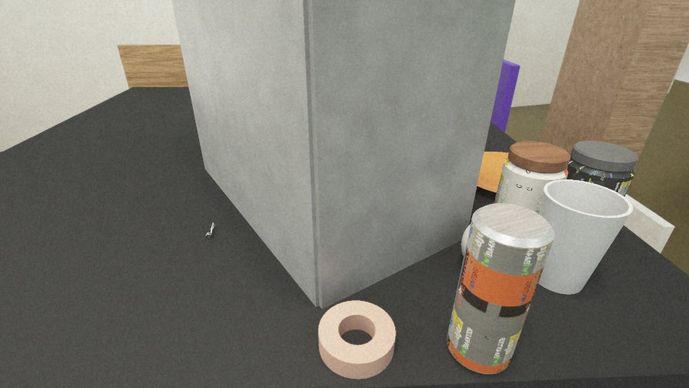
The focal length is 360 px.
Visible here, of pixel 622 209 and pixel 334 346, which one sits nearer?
pixel 334 346

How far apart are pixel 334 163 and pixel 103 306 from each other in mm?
274

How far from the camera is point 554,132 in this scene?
252.9 cm

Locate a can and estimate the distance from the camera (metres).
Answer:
(497, 285), 0.248 metres

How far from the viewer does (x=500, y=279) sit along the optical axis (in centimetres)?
24.5

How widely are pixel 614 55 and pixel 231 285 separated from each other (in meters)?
2.425

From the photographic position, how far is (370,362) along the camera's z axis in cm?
28.2

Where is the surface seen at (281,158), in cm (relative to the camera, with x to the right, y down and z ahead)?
(-5.6, -3.2, 32.7)

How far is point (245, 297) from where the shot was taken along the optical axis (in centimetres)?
36.7

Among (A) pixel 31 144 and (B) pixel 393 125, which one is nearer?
(B) pixel 393 125

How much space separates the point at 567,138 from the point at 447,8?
2.524m

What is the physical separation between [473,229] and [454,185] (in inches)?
5.87

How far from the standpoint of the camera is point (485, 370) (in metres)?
0.288

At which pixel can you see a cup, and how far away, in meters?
(579, 231), 0.330 meters

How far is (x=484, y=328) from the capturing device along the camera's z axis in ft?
0.882

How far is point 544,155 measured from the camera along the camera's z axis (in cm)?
38.7

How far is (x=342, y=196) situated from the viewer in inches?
12.11

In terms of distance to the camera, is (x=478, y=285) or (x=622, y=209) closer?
(x=478, y=285)

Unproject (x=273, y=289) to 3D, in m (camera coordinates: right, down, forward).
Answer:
(-0.074, 0.099, 0.378)
